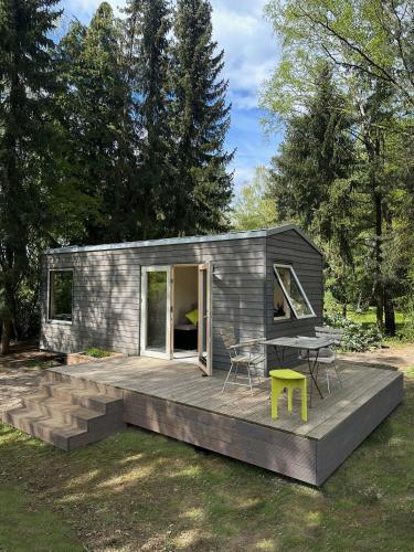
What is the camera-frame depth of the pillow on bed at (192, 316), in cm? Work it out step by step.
Edges: (196, 308), (196, 326)
Actual span across the line of sight ≈ 37.5 cm
Apparent span = 326 − 308 = 18 px
Focal length ≈ 390 px
Distance from the camera = focal length × actual span ÷ apparent span = 390 × 37.5 ÷ 18 = 812.5 cm
